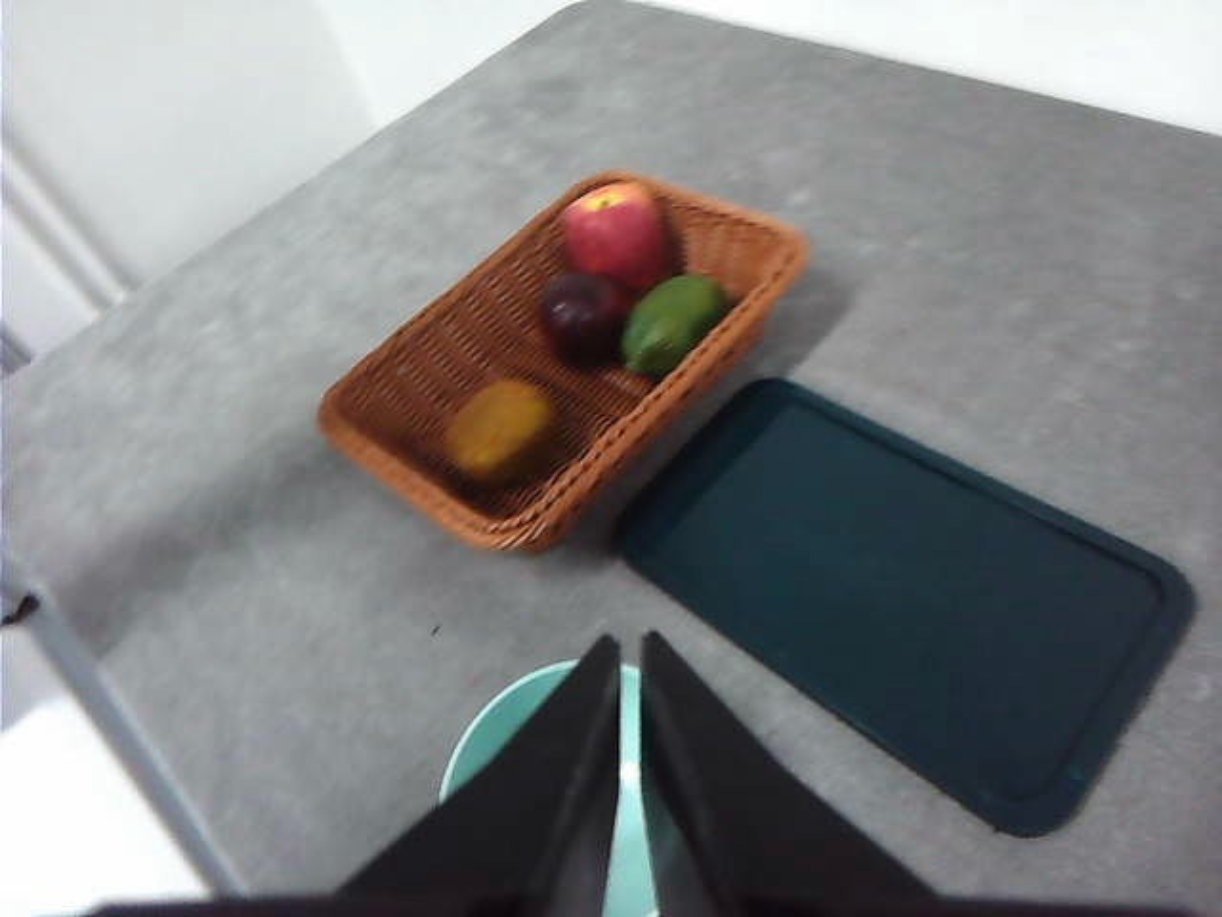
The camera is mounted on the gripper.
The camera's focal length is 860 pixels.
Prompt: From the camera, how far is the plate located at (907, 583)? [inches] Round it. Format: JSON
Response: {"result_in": 18}

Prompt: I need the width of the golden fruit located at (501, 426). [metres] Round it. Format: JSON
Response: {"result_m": 0.07}

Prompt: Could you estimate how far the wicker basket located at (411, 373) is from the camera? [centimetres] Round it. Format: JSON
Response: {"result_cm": 57}

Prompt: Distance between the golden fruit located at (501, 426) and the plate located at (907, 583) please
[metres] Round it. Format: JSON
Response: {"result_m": 0.24}

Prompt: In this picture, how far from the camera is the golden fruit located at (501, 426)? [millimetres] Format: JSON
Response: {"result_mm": 508}

